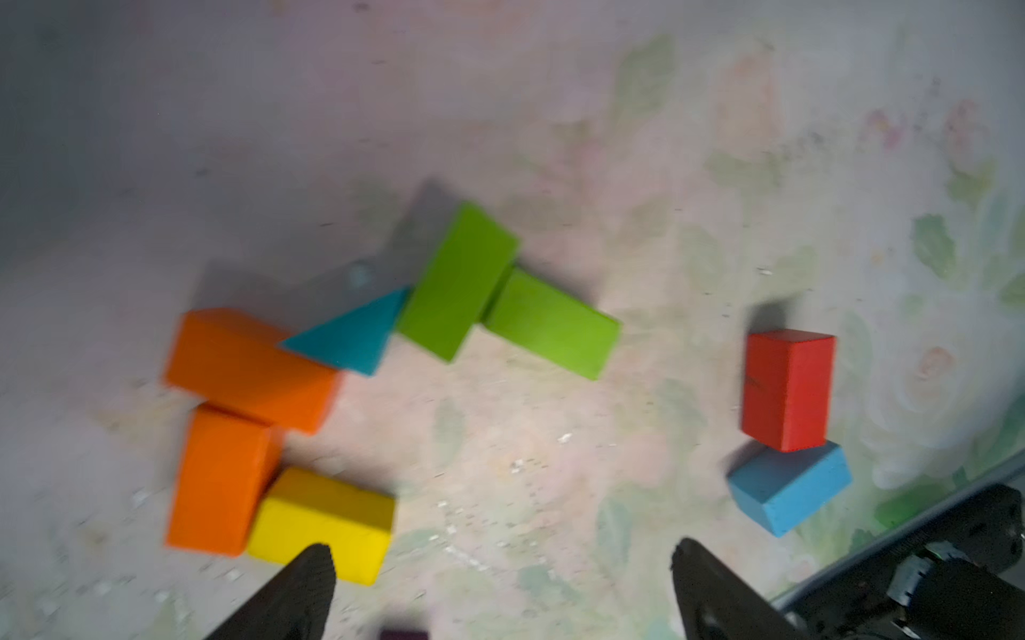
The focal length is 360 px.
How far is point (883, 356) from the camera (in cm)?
23.8
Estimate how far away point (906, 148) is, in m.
0.213
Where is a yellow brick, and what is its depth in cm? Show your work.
Pixel: (311, 508)
Endpoints: (259, 508), (388, 542)
Size in the image = √((388 - 259)² + (542 - 508)²) = 133 px
Actual size ≈ 5.7 cm
Distance = focal length × actual size / size in the image = 360 × 5.7 / 133 = 15.4 cm
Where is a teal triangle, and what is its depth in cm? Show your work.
Pixel: (347, 343)
Endpoints: (342, 315), (369, 375)
Size in the image = √((369 - 342)² + (375 - 315)²) = 66 px
Actual size ≈ 2.5 cm
Distance = focal length × actual size / size in the image = 360 × 2.5 / 66 = 13.6 cm
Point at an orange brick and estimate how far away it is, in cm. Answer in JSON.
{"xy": [229, 363], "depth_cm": 13.9}
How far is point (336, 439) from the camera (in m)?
0.180
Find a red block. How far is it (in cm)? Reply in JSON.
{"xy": [788, 374], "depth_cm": 19.1}
